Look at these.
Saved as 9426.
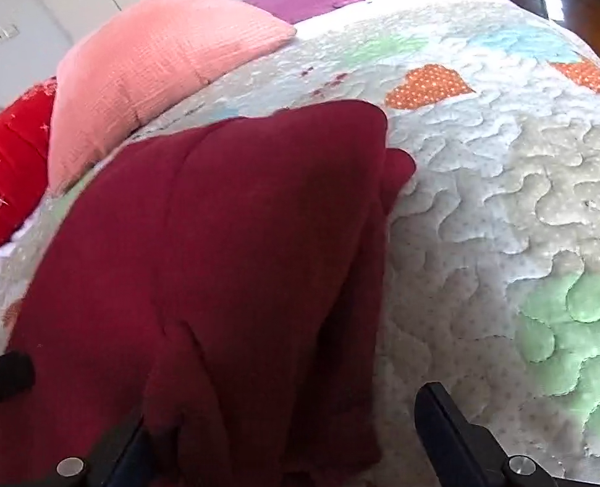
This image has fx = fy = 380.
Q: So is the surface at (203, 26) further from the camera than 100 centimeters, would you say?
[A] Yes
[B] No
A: B
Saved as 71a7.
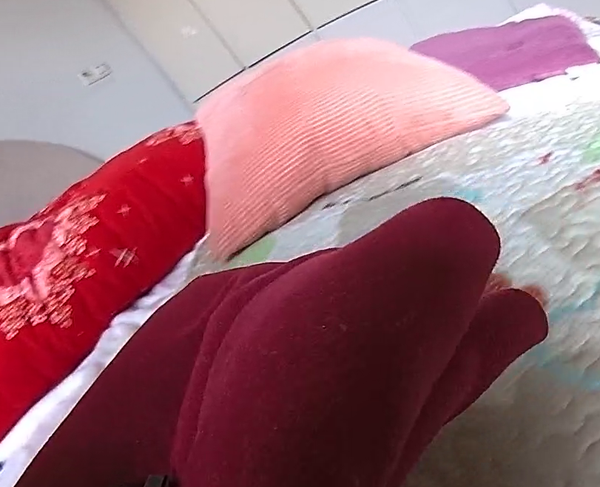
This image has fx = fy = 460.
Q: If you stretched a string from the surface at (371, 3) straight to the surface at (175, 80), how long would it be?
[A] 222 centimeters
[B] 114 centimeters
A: B
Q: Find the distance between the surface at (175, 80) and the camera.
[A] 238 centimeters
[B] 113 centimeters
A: A
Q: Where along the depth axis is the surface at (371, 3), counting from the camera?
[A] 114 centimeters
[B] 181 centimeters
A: B
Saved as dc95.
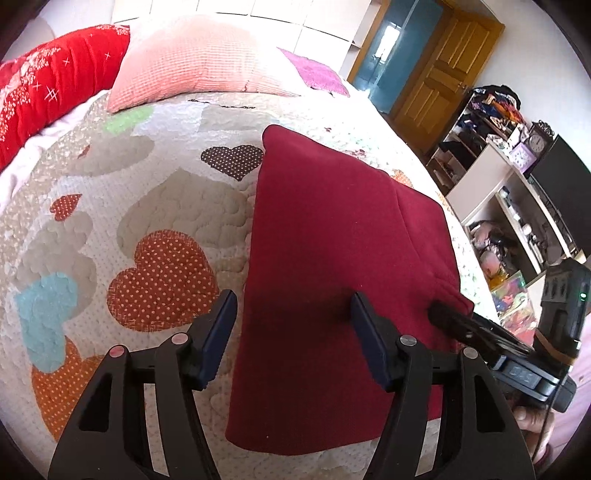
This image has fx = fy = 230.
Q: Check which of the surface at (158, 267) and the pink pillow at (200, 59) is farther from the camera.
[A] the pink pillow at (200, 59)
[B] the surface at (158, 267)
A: A
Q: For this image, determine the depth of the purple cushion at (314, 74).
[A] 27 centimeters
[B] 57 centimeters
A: B
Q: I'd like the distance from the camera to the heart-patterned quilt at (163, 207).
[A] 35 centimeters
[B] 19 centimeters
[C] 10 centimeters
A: B
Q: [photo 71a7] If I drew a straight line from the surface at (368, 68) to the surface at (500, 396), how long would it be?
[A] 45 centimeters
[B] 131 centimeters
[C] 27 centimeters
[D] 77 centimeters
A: A
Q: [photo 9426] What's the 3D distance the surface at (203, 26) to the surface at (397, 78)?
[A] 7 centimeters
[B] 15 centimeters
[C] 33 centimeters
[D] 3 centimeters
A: C
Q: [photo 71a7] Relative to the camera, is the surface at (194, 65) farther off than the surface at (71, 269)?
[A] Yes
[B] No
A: A
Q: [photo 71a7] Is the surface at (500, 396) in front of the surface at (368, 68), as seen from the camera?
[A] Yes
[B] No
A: A
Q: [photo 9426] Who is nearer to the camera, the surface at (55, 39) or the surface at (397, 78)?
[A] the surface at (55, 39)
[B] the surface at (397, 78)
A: B
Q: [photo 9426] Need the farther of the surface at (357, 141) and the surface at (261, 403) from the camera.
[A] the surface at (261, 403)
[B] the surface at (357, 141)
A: B
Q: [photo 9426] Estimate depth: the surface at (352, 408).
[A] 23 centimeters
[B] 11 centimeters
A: B
